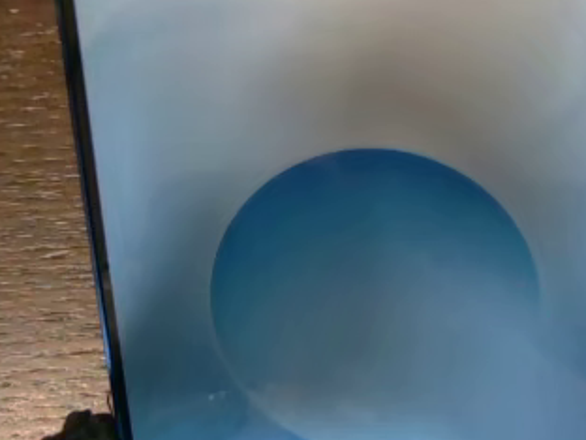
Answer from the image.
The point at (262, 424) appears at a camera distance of 8.8 cm.
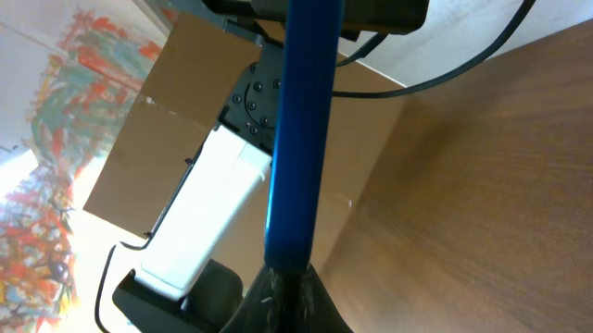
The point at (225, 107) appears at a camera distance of 22.4 cm.
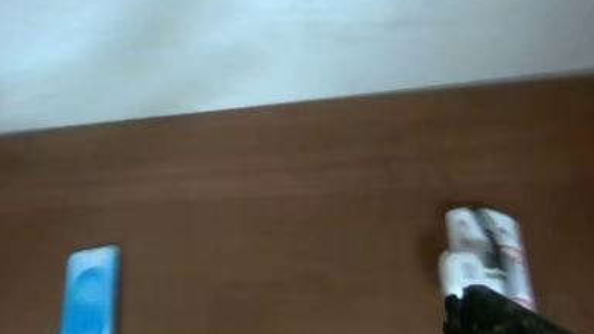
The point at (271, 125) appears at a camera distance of 73.9 cm.
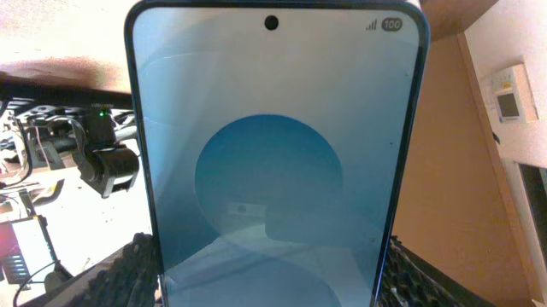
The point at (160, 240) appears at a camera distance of 8.9 cm.
